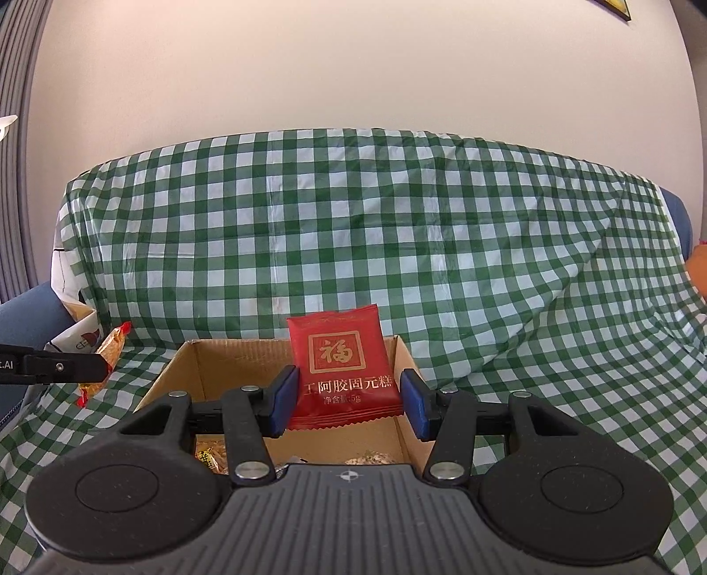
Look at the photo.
(1) Depth of the white printed bag at (73, 319) from the viewer in inches?
Solution: ~19.1 in.
(2) What's the depth to the spot at (221, 549) in inches?
Solution: ~1.4 in.
(3) Is the spot at (353, 95) out past 40 in from the camera? (Y/N)
Solution: N.
(4) How far does the camera sit from the spot at (431, 148) in inches?
Solution: ~22.8 in.
(5) What is the depth value of the spot at (451, 396) in inches?
Solution: ~3.6 in.
